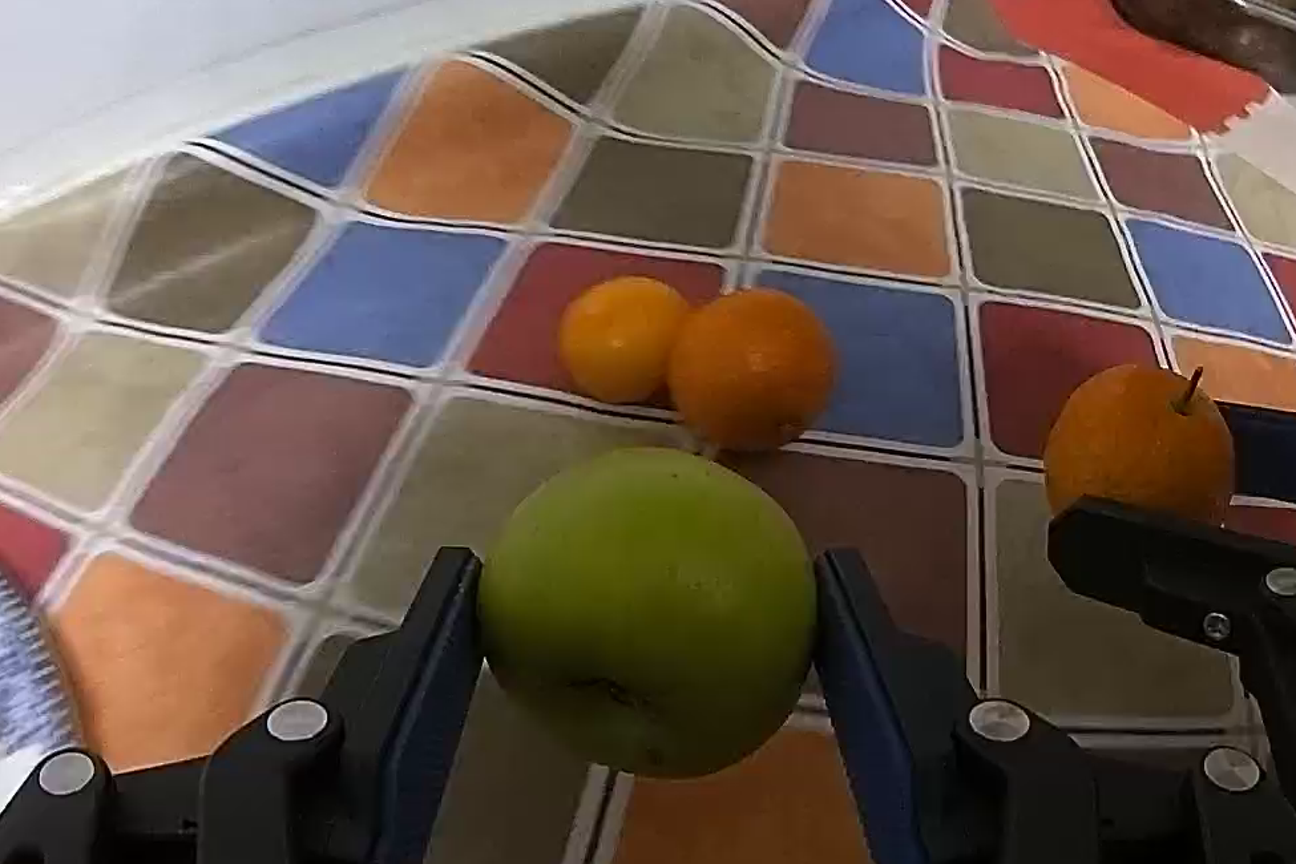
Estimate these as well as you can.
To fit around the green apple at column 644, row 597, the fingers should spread 4.5 centimetres.
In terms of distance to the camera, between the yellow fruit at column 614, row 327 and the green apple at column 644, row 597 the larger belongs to the yellow fruit.
